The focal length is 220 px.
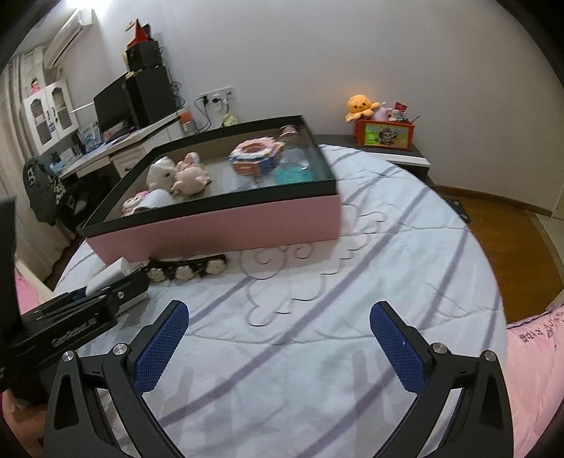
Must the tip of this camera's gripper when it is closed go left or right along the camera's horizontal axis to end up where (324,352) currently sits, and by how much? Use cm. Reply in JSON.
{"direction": "right", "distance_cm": 2.8}

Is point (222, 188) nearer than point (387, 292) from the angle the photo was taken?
No

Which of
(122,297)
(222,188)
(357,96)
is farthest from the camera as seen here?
(357,96)

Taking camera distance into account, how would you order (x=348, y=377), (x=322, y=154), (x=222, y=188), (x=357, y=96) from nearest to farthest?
(x=348, y=377) < (x=322, y=154) < (x=222, y=188) < (x=357, y=96)

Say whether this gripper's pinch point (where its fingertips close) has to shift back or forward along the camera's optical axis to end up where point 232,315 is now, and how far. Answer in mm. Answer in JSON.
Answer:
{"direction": "forward", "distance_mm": 22}

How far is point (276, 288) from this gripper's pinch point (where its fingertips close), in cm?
3.3

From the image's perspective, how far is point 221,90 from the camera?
1.111 m

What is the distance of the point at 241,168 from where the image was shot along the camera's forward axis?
205mm

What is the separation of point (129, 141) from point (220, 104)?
0.624 metres

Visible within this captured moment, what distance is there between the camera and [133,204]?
24.3 cm

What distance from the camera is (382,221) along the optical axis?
193mm

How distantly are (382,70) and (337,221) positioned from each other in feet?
4.291

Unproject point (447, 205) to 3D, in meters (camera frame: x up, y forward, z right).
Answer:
(0.043, 0.200, 0.204)

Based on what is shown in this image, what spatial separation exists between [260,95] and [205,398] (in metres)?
1.425

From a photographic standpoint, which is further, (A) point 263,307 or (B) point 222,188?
(B) point 222,188

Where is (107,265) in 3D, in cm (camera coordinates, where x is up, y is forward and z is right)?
(-2.9, 21.0, -21.3)

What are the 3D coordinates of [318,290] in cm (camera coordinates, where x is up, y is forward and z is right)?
(-3.6, 15.5, 3.0)

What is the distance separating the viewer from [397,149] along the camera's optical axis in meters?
1.003

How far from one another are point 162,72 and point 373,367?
1616 millimetres

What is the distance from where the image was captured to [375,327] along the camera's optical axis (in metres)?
0.098

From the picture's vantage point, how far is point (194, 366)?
12.4cm

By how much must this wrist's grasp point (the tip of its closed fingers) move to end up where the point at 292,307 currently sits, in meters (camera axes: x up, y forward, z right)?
(-0.010, 0.020, 0.009)

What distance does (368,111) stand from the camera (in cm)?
91.0

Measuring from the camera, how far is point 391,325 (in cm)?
8.2

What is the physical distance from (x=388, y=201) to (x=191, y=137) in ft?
1.074

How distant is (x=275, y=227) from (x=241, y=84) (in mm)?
1333

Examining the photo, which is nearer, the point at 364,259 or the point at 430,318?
the point at 430,318
